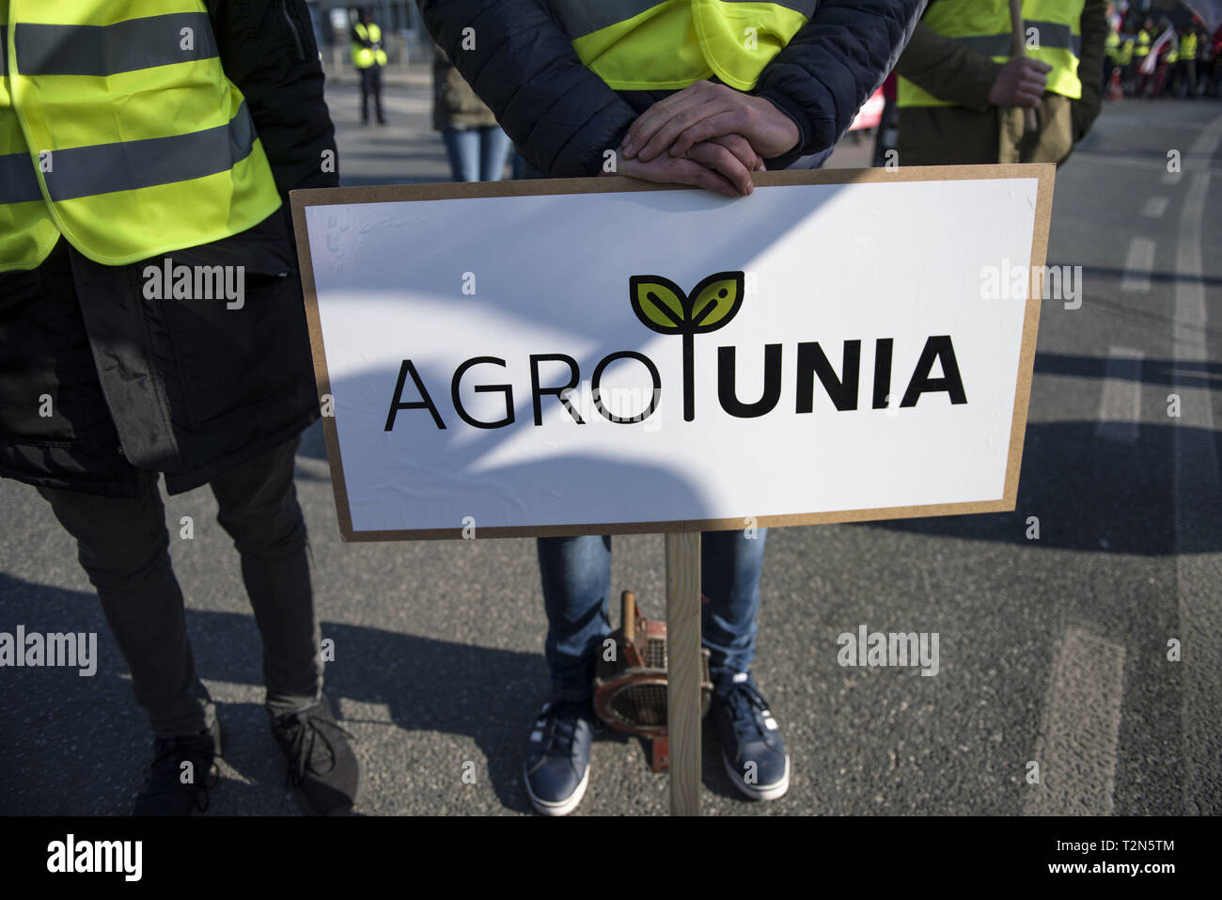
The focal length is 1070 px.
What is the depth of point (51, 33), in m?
1.14
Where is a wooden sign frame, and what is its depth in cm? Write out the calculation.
Pixel: (619, 187)
Edge pixels: (314, 334), (1035, 334)
Size in the image = 1035 - 314 = 721 px
Physical size ≈ 76.5 cm
Distance from the camera = focal length × physical size / size in the image = 1070 × 76.5 / 721 = 113.5 cm
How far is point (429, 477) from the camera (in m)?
1.21
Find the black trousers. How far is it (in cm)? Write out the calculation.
Pixel: (160, 602)
Edge pixels: (38, 489), (321, 687)
Size in the image = √((321 - 38)² + (687 - 489)²) = 345 px
Physical size ≈ 47.9 cm
Distance from the camera = focal length × physical size / size in the image = 1070 × 47.9 / 345 = 148.6 cm
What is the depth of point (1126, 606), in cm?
197.4
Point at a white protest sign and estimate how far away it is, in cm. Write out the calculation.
Pixel: (672, 350)
Edge pixels: (318, 362), (1033, 332)
Size in the image = √((1033 - 318)² + (362 - 332)²) = 716 px
Physical size ≈ 78.7 cm
Distance from the camera = focal length × physical size / size in the image = 1070 × 78.7 / 716 = 117.6 cm
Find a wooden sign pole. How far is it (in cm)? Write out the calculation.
Pixel: (683, 671)
Edge pixels: (681, 533), (685, 814)
Size in the image = √((685 - 681)² + (814 - 533)²) = 281 px
Physical size ≈ 34.1 cm
Distance from the camera = focal length × physical size / size in the image = 1070 × 34.1 / 281 = 129.8 cm
